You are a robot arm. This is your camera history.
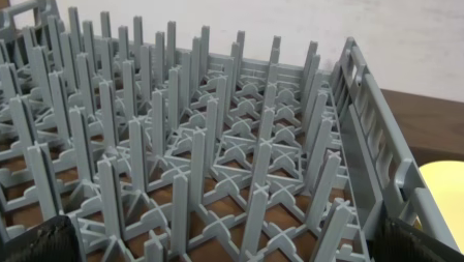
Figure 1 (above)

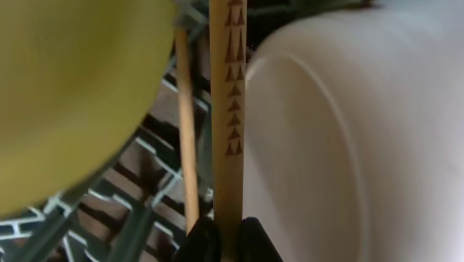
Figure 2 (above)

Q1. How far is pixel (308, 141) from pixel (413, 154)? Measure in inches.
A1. 1.1

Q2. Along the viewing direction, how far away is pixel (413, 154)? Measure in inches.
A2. 2.7

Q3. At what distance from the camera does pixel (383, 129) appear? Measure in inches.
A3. 2.8

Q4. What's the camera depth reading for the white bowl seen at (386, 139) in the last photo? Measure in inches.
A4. 2.8

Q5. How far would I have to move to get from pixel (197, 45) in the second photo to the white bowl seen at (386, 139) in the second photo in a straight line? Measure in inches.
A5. 4.6

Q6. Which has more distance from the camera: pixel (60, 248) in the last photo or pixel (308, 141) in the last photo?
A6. pixel (60, 248) in the last photo

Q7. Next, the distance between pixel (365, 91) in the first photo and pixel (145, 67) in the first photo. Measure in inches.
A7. 10.7

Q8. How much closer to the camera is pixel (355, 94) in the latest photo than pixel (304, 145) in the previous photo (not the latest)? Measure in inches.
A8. 12.7

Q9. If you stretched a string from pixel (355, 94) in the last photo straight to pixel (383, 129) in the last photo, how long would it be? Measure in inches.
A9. 0.4

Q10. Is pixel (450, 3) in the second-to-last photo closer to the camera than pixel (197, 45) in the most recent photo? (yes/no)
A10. no

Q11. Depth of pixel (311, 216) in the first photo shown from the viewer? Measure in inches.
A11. 11.4

